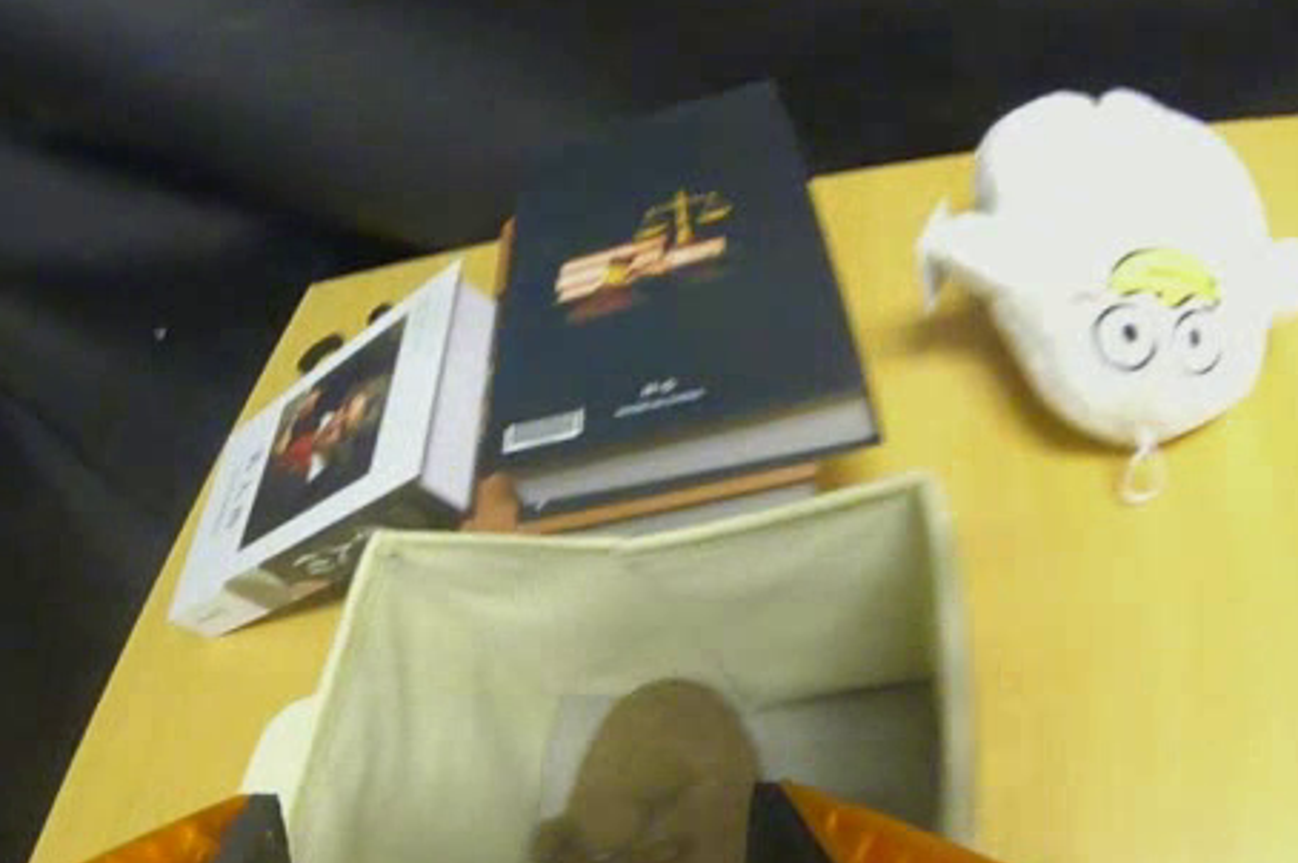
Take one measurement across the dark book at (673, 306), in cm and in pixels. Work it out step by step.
Real span ~ 16.4 cm
Endpoints: (493, 359), (831, 261)
Apparent span = sqrt((831 - 493)**2 + (359 - 261)**2) = 352 px
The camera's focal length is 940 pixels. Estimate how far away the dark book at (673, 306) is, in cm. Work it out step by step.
Distance = focal length * real span / apparent span = 940 * 16.4 / 352 = 43.8 cm
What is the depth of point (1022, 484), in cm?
39.5
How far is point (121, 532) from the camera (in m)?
1.002
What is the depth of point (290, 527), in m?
0.502
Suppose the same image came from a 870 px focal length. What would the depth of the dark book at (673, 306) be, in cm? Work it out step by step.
Distance = focal length * real span / apparent span = 870 * 16.4 / 352 = 40.5 cm
